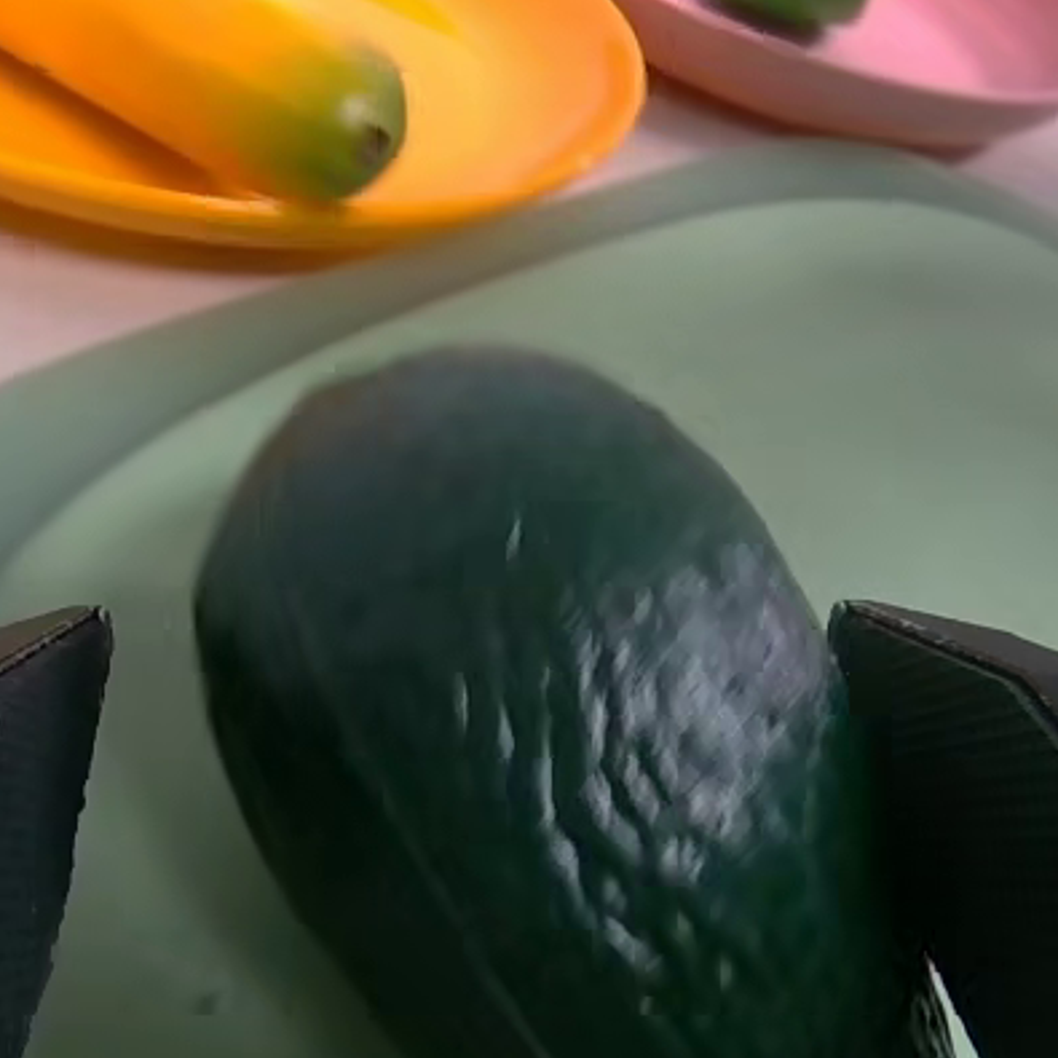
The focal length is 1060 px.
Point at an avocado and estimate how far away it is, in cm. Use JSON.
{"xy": [542, 745], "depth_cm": 7.4}
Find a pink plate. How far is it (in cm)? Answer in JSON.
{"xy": [976, 46], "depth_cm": 33.2}
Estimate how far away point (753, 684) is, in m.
0.080
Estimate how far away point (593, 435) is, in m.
0.091
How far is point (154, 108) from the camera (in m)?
0.177
